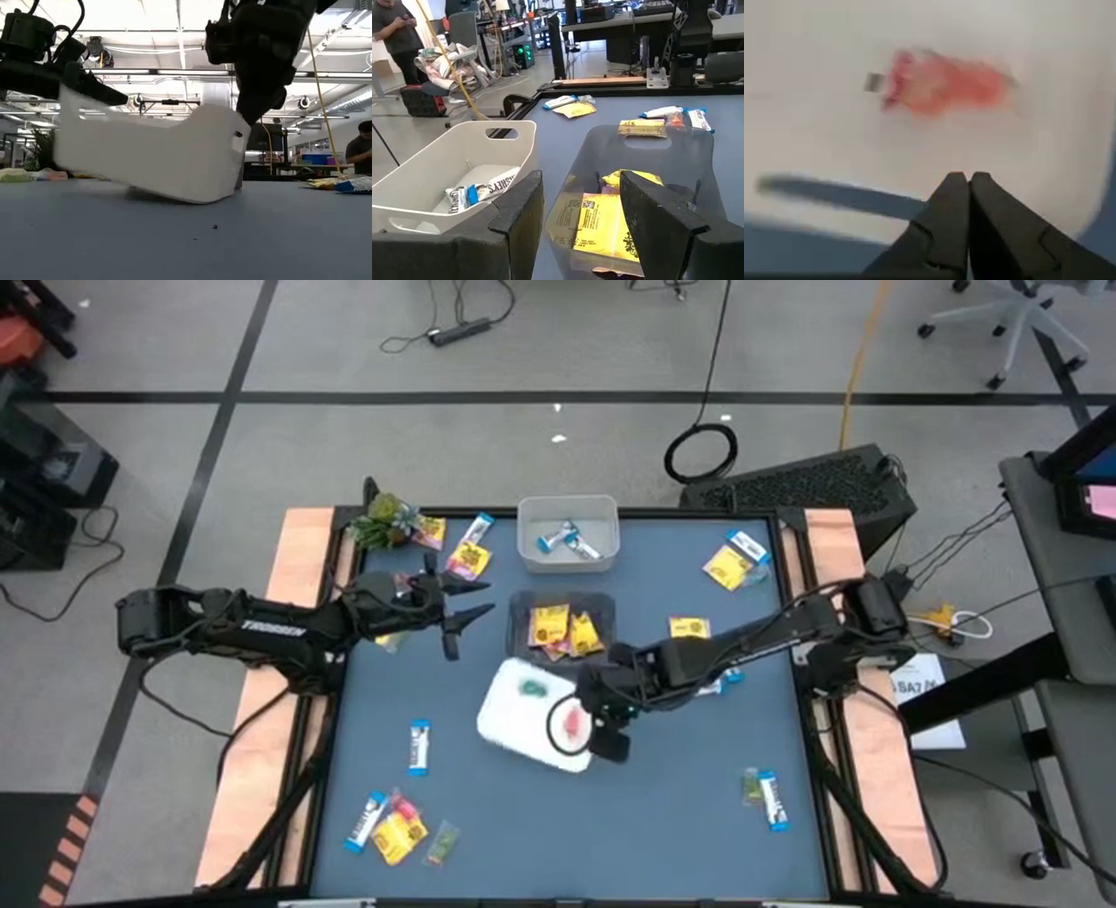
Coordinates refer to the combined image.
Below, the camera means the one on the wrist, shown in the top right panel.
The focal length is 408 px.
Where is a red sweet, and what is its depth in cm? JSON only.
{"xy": [937, 83], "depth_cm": 17.9}
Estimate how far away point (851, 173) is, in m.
0.18
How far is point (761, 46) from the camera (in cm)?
19.0
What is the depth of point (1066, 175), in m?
0.17
